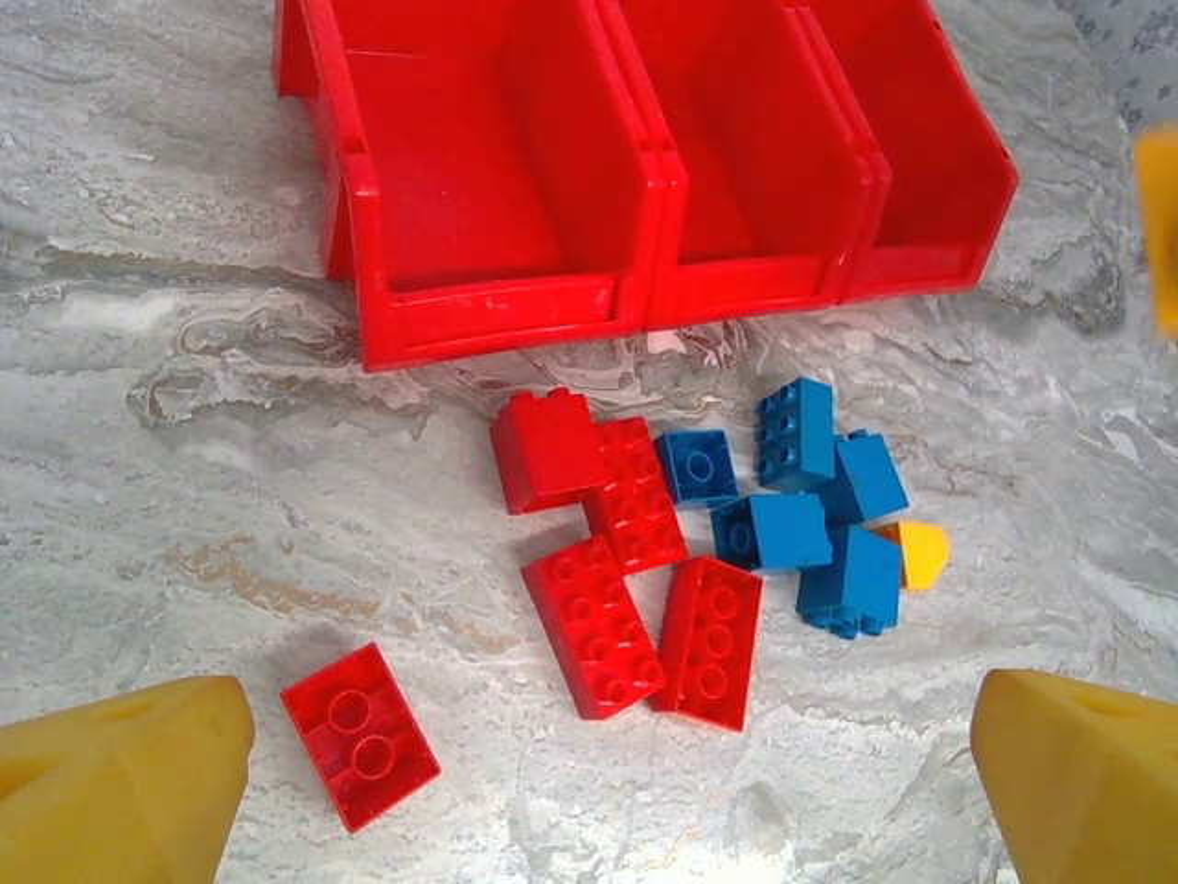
Q: Distance, the red lego located at column 602, row 649 to the red plastic brick located at column 370, row 754?
1: 3 inches 2: 5 inches
A: 1
Q: Could a parallel gripper set to 3 inches close around the red lego located at column 602, row 649?
1: No 2: Yes
A: 2
Q: I'm curious how long the red plastic brick located at column 370, row 754 is. A rough figure will do.
A: 2 inches
